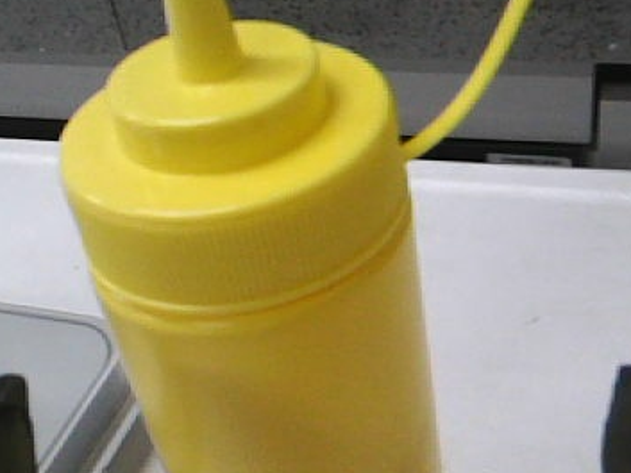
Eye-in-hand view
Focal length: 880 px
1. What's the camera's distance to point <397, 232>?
The camera is 15.8 centimeters from point <397, 232>.
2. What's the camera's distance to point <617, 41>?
The camera is 35.8 centimeters from point <617, 41>.
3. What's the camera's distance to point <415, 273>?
The camera is 17.1 centimeters from point <415, 273>.
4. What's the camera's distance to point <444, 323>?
The camera is 34.0 centimeters from point <444, 323>.
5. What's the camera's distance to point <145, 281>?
The camera is 14.7 centimeters from point <145, 281>.
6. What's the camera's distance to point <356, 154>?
The camera is 14.4 centimeters from point <356, 154>.
